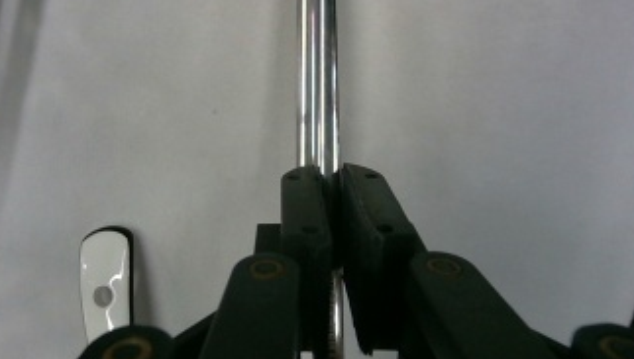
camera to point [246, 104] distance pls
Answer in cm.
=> 13.2 cm
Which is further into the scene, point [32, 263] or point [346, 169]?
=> point [32, 263]
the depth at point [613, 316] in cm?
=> 13.9 cm
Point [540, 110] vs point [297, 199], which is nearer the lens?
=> point [297, 199]
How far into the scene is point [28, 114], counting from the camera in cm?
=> 13.1 cm
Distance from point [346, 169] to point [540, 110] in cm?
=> 7.2 cm
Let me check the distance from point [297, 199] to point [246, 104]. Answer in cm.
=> 5.3 cm
